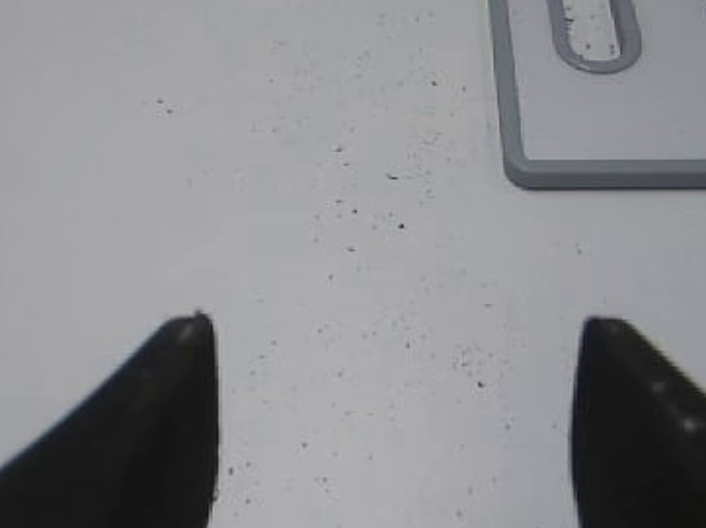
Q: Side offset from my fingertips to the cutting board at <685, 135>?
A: 127 mm to the right, approximately.
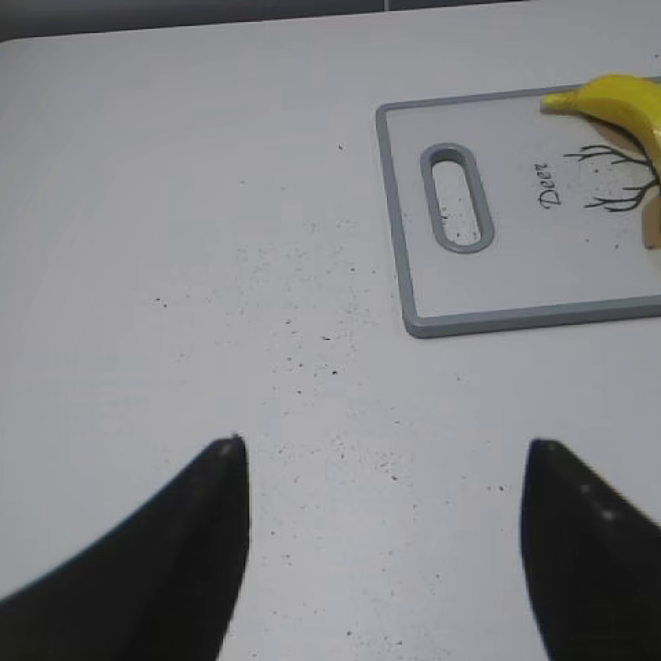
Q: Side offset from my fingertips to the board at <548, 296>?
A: 102 mm to the right, approximately.
